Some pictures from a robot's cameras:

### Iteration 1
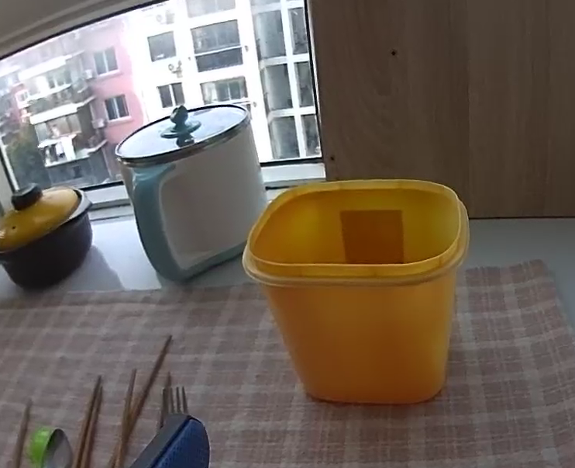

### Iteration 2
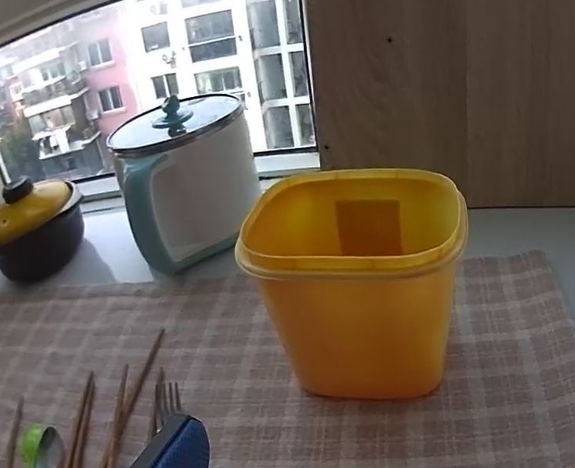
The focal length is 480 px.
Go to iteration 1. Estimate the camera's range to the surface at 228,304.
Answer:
About 19.6 inches
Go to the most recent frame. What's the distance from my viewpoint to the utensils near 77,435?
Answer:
About 14.5 inches
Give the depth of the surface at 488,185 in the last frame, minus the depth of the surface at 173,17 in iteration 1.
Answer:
-4.5 inches
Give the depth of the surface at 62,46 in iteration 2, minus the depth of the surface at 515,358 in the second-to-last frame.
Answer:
12.7 inches
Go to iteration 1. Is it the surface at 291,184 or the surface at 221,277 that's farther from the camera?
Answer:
The surface at 291,184
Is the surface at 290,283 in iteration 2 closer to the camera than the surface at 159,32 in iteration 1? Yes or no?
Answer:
Yes
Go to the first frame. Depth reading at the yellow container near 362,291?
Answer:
About 10.9 inches
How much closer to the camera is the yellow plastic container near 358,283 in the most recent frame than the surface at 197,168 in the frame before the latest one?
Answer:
9.2 inches
